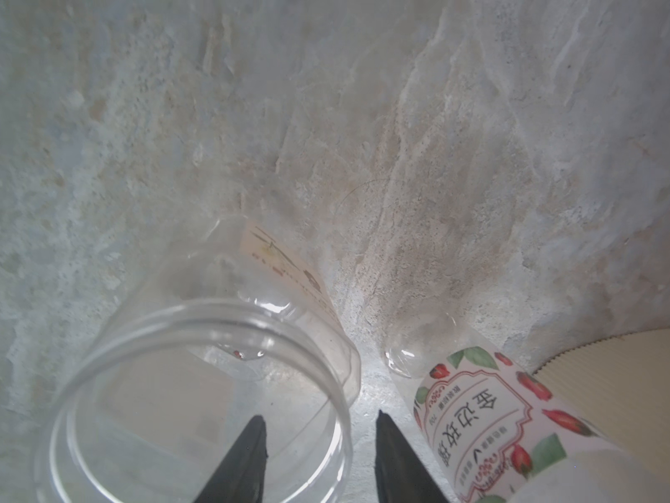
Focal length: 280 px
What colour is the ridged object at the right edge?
It is beige.
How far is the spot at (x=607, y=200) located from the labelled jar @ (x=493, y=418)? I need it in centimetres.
From the spot at (x=607, y=200) to the labelled jar @ (x=493, y=418) it is 19.7 centimeters.
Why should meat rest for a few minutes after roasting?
Resting helps the meat hold on to its juices when it is cut.
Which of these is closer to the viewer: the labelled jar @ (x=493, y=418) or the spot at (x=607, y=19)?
Of the spot at (x=607, y=19) and the labelled jar @ (x=493, y=418), the one nearer the lens is the labelled jar @ (x=493, y=418).
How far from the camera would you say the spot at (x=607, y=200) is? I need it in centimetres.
In this image, the depth of the spot at (x=607, y=200) is roughly 22.2 centimeters.
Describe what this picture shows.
A close view from above shows clear containers and a white label printed with red flowers on a mottled grey stone-like surface, with dark gripper tips at the bottom edge.
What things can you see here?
I can see a large clear container, a clear bottle-like item with a floral label, a beige ridged object and two dark gripper tips.
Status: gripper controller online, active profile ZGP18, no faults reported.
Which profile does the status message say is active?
The active profile is ZGP18.
